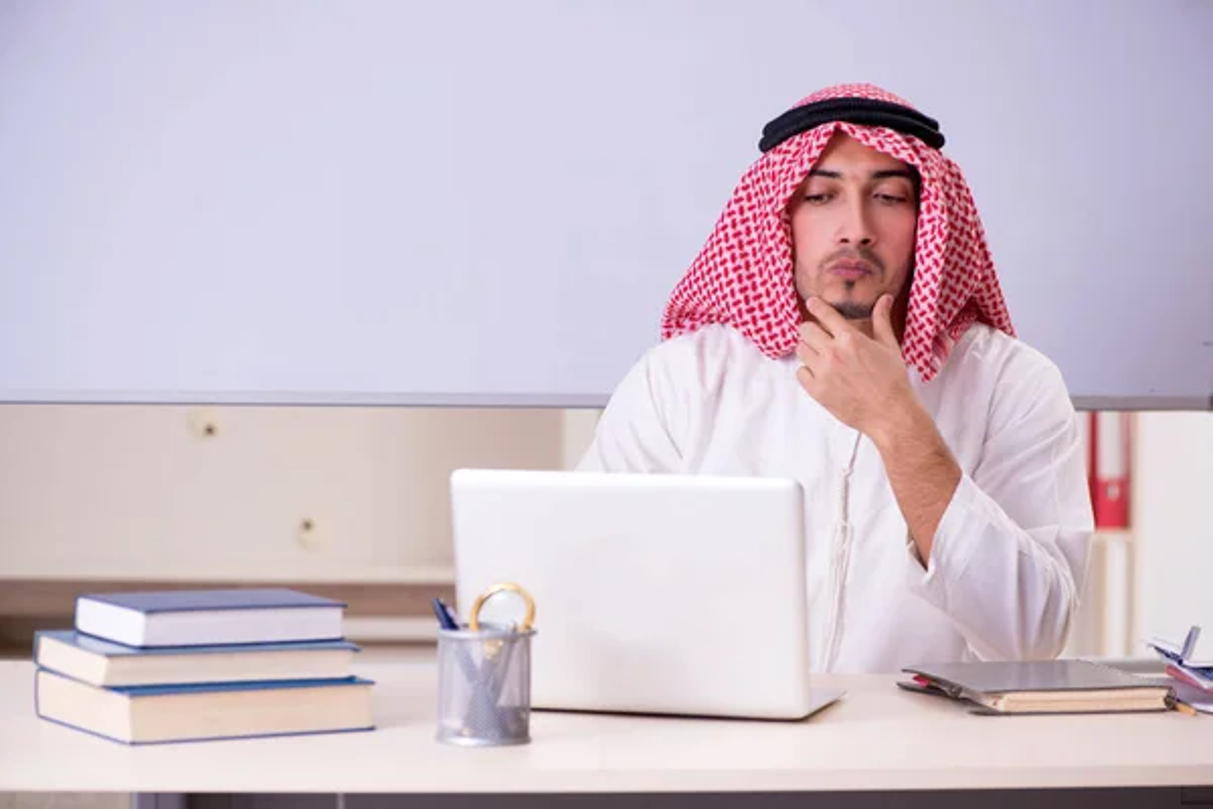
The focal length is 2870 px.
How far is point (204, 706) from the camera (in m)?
2.644
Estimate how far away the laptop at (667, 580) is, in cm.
272.7
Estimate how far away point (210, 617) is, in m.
2.681
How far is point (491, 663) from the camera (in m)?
2.627
